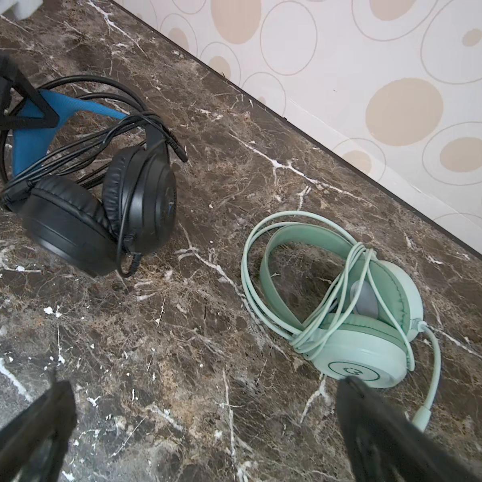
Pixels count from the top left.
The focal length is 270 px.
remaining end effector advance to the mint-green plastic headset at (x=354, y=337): 141 millimeters
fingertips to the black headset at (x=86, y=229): 178 millimeters
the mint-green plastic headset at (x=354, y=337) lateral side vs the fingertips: right
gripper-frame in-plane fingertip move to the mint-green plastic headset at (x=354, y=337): right: 152 millimeters, then down: 122 millimeters
